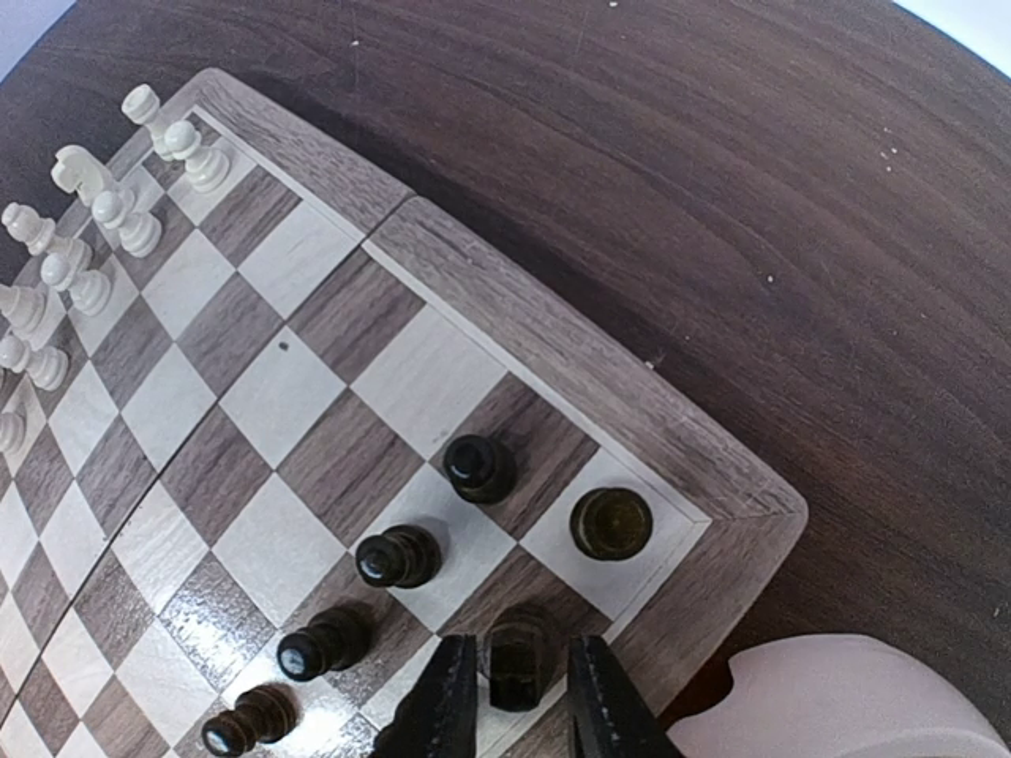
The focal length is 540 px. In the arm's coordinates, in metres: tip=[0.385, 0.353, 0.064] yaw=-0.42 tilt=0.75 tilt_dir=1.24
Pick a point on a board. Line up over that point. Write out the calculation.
Board: pixel (278, 371)
Spot straight below the gripper: (521, 661)
Offset right in the picture ≈ -0.068 m
Offset up in the picture ≈ 0.068 m
Picture right, in the arm's axes = (cos(yaw), sin(yaw)) = (cos(-0.42), sin(-0.42)) = (0.913, -0.408)
Picture up, in the arm's axes = (-sin(yaw), cos(yaw)) = (0.408, 0.913)
Move = offset right × picture right + offset up × picture up = -0.068 × (0.913, -0.408) + 0.068 × (0.408, 0.913) = (-0.034, 0.090) m
Target = tip + move = (0.385, 0.353) + (-0.034, 0.090) = (0.351, 0.443) m
Length of the move = √((-0.034)² + 0.090²) = 0.096 m
Lined up before moving (within 0.02 m)? 0.096 ≥ 0.02, so no
